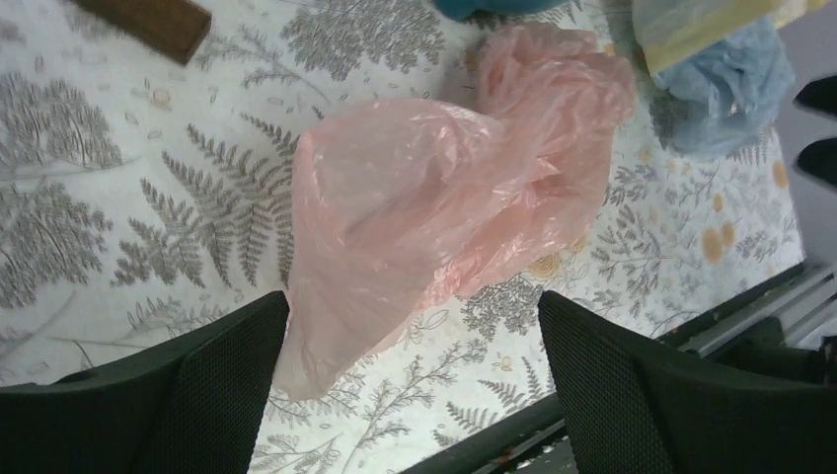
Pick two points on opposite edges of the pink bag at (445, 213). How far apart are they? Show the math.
True size ≈ 11.7 cm
Endpoints: (377, 101), (487, 283)
Size in the image = √((487 - 377)² + (283 - 101)²) = 213 px
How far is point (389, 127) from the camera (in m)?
0.201
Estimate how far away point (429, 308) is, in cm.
28.6
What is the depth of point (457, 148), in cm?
21.1
